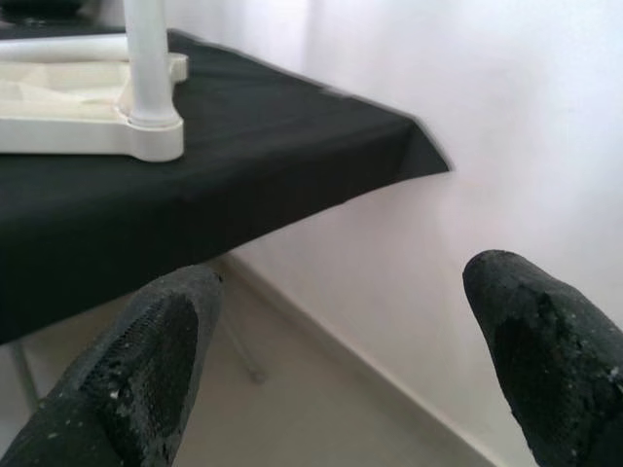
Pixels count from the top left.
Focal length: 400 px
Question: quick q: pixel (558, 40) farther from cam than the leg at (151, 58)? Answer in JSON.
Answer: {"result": true}

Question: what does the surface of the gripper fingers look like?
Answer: rough and textured, with pale specks and worn patches

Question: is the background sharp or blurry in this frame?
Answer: blurry and soft

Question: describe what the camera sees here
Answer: Two dark gripper fingers reach into view in front of a black-covered table holding a white plastic frame-like object, with a pale wall and floor behind.

